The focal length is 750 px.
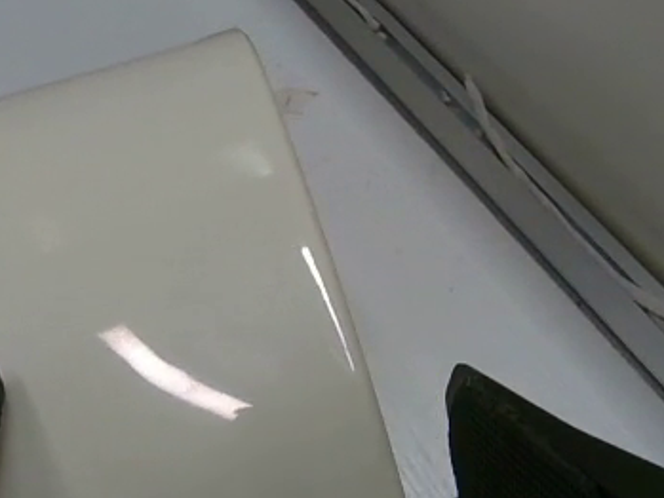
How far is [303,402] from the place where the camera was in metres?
0.14

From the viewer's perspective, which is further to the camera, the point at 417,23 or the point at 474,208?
the point at 417,23

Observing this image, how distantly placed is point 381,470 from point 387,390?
0.855 ft

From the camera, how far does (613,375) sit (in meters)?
0.40

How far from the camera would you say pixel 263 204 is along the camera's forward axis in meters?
0.17

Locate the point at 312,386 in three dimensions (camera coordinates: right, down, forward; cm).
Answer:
(-0.4, 2.7, 14.5)

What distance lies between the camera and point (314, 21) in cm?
55.6

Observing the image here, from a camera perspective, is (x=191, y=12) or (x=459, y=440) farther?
(x=191, y=12)

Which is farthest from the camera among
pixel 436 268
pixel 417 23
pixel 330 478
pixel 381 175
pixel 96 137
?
pixel 417 23

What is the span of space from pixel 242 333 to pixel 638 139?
309mm

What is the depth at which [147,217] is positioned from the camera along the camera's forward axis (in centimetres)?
16.5

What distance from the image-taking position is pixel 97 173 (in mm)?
174

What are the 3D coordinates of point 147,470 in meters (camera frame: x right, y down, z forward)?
(-0.035, 0.042, 0.138)

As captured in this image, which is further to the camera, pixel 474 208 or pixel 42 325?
pixel 474 208

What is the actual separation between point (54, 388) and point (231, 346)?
0.04 meters

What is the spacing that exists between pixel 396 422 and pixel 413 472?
0.03 m

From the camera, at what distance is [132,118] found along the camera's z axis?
0.19m

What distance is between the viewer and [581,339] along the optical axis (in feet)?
1.34

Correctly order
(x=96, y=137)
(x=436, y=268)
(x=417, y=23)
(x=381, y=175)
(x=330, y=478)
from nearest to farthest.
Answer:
(x=330, y=478) → (x=96, y=137) → (x=436, y=268) → (x=381, y=175) → (x=417, y=23)

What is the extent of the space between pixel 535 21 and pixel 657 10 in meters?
0.09

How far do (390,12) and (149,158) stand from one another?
0.42 metres

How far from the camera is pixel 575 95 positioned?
423 millimetres

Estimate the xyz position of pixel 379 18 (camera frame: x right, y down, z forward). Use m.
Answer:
(0.033, -0.166, 0.553)
